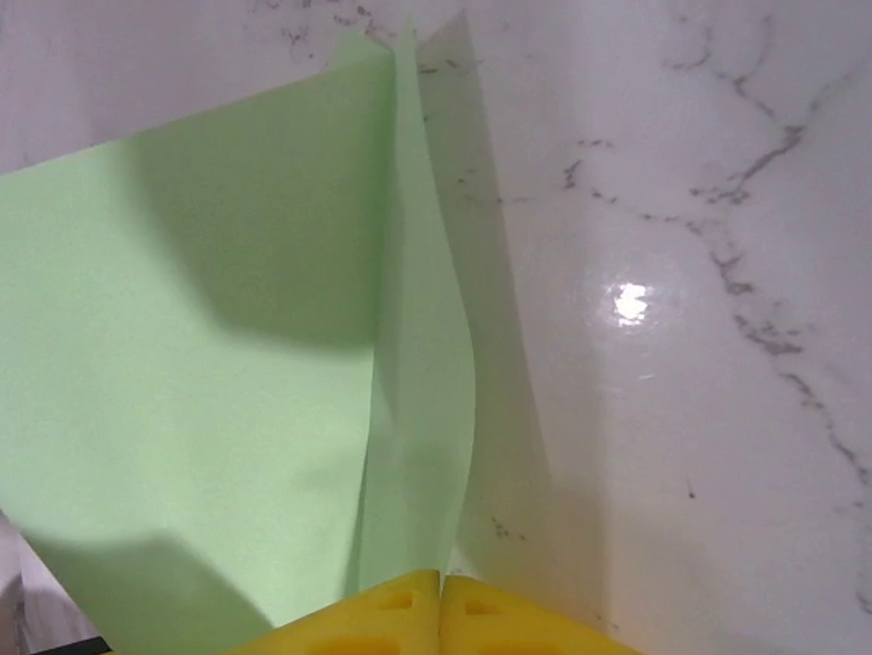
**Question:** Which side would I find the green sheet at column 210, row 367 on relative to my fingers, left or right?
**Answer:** Going by the photo, left.

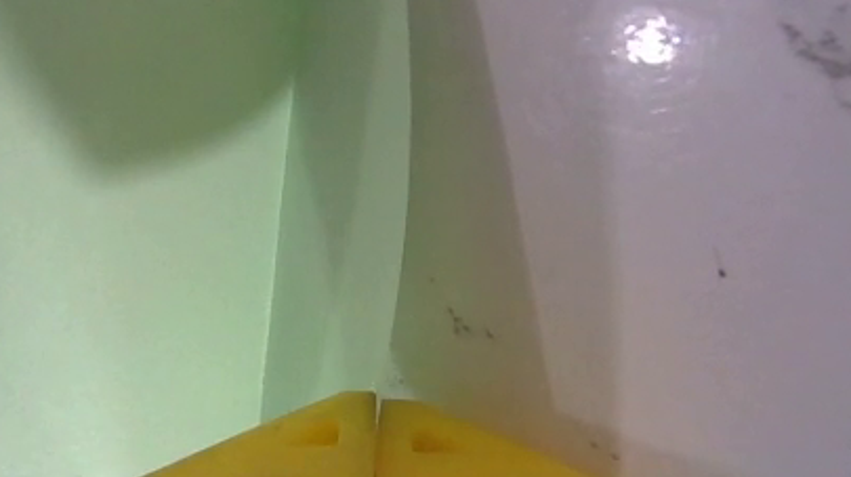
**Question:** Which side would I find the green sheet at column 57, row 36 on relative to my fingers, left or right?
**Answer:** Going by the photo, left.

